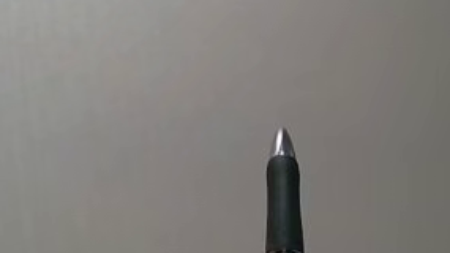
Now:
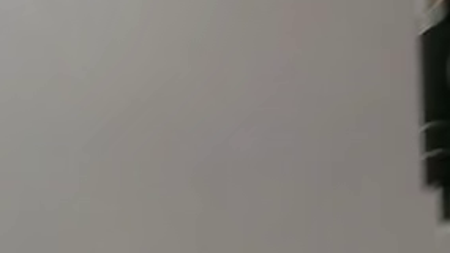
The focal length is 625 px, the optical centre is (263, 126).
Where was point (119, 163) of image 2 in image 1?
out of view
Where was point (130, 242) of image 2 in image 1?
out of view
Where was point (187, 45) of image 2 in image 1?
out of view
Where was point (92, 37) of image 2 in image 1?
out of view
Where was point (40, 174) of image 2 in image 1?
out of view
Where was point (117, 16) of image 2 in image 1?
out of view
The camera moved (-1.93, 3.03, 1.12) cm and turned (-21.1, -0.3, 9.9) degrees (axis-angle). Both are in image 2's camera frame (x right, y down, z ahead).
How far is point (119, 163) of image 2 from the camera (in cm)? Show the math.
Same point in image 1: out of view, so can't triangulate
Depth ≈ 35.8 cm
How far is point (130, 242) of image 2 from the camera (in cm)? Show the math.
Same point in image 1: out of view, so can't triangulate
Depth ≈ 36.5 cm
